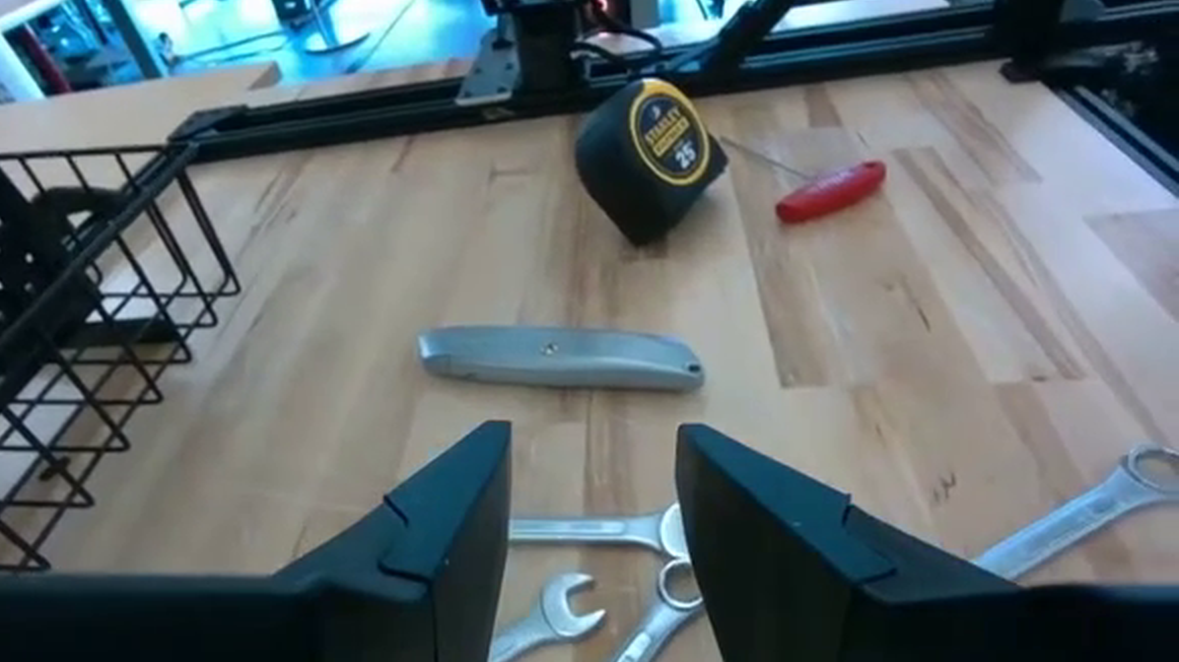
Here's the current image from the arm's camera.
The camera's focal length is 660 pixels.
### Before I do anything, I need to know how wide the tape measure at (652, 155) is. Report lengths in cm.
Roughly 8.2 centimeters.

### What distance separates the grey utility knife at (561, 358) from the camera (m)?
Close to 0.326 meters.

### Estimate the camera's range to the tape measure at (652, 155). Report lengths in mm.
About 375 millimeters.

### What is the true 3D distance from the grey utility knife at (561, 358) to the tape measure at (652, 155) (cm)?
It's about 13.6 centimeters.

